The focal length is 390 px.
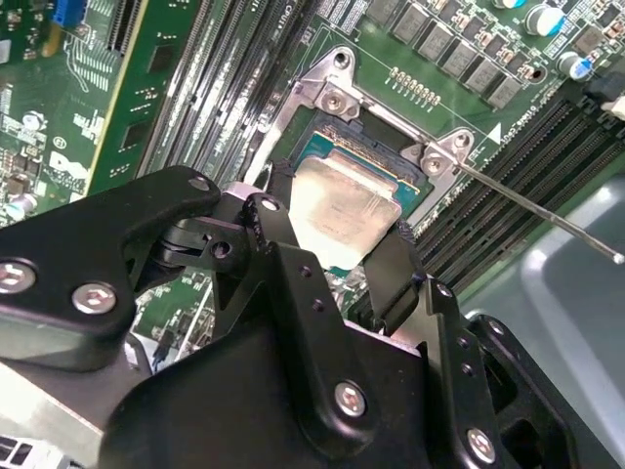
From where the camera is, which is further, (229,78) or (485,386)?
(229,78)

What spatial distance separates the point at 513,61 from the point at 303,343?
125 mm

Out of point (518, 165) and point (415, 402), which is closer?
point (415, 402)

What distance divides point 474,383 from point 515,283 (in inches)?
4.51

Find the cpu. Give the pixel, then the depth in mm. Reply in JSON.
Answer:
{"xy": [344, 207], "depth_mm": 149}

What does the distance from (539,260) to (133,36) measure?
0.18 m

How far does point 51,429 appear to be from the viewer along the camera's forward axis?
5.5cm

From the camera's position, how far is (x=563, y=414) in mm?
89

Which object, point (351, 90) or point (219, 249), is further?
point (351, 90)

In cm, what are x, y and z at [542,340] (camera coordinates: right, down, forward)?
(9.3, 4.3, 15.4)

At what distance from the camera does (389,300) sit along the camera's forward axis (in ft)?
0.43

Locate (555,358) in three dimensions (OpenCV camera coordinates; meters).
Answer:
(0.094, 0.048, 0.147)

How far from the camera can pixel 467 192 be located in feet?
0.53

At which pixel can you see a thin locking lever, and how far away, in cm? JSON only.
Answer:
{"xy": [546, 214], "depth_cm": 11.0}

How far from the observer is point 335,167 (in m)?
0.14

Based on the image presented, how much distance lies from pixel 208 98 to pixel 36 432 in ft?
0.39

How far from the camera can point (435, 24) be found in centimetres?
12.3

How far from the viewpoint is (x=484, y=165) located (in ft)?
0.51

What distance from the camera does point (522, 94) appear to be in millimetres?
140
